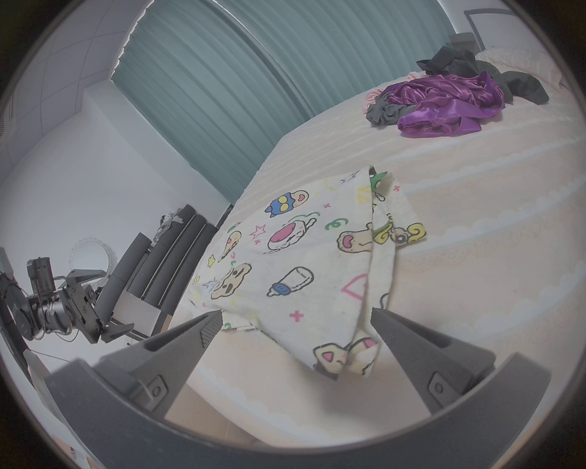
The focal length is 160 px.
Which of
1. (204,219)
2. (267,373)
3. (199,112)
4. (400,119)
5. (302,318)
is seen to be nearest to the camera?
(302,318)

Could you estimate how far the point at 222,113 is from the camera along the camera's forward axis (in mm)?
1322

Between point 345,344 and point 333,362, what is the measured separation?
0.01 m

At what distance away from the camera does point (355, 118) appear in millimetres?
438

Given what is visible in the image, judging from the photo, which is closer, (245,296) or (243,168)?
(245,296)

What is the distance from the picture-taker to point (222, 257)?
0.675ft

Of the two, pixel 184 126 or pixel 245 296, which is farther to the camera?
pixel 184 126

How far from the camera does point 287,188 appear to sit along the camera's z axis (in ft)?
1.17

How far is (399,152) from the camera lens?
20.0 cm

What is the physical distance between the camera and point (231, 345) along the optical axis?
15.6 cm

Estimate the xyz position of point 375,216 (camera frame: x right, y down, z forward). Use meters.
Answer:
(0.075, -0.017, 0.132)

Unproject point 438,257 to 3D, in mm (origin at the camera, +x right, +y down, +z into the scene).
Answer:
(115, 17, 96)

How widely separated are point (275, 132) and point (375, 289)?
5.785 feet

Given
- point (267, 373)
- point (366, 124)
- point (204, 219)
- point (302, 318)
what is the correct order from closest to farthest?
point (302, 318)
point (267, 373)
point (366, 124)
point (204, 219)

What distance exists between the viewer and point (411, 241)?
0.12 metres

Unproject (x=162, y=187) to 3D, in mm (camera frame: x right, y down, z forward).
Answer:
(-1533, -555, 1489)

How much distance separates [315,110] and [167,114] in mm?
1721

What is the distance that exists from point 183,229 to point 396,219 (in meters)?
1.98

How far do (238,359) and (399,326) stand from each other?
0.532 ft

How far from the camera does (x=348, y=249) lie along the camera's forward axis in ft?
0.39

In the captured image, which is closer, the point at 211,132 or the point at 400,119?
the point at 400,119

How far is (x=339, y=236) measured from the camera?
0.430ft
